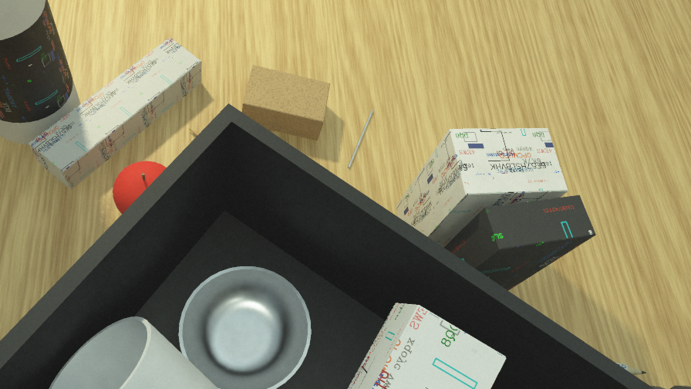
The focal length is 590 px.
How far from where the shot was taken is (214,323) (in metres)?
0.545

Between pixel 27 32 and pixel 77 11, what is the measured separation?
0.219m

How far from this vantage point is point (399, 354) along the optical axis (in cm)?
35.1

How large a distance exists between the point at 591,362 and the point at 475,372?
13.0 cm

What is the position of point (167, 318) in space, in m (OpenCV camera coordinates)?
(-0.163, 0.114, 0.542)

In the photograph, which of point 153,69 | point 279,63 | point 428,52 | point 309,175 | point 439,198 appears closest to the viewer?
point 309,175

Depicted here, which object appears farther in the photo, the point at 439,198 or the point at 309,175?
the point at 439,198

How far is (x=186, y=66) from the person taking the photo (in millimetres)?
621

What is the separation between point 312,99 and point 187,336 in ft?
0.902

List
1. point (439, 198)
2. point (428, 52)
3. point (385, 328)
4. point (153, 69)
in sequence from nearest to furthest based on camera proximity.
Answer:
point (385, 328)
point (439, 198)
point (153, 69)
point (428, 52)

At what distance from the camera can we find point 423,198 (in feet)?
1.870

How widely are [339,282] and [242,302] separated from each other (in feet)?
0.311

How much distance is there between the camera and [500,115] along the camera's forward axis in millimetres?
736

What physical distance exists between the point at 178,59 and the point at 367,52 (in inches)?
9.21

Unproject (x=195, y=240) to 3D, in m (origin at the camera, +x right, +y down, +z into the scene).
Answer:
(-0.144, 0.044, 0.569)

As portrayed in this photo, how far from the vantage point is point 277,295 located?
21.93 inches

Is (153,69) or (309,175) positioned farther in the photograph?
(153,69)

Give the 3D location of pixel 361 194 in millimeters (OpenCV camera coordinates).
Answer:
(12, 0, 450)

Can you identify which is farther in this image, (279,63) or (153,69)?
(279,63)

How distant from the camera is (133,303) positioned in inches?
20.06

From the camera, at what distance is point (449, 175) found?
0.510 metres

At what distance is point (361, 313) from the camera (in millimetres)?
583

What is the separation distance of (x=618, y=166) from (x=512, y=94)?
16.0cm
